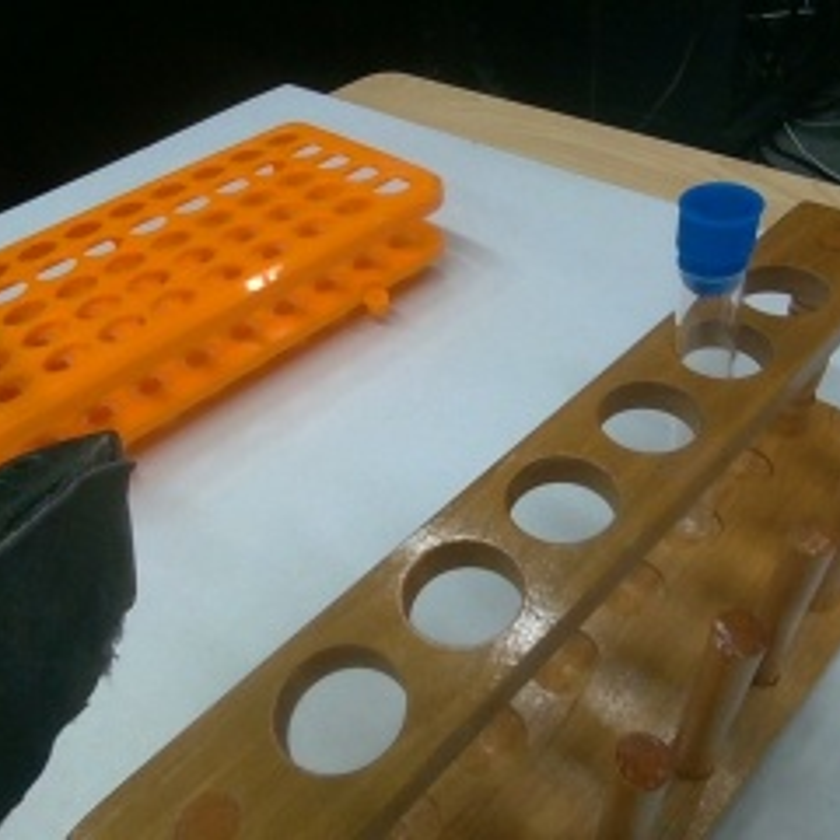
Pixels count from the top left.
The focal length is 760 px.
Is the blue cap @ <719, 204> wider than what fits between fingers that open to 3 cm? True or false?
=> False.
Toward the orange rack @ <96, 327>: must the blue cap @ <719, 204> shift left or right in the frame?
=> Left.
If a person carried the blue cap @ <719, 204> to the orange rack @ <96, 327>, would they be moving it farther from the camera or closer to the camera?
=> Farther.
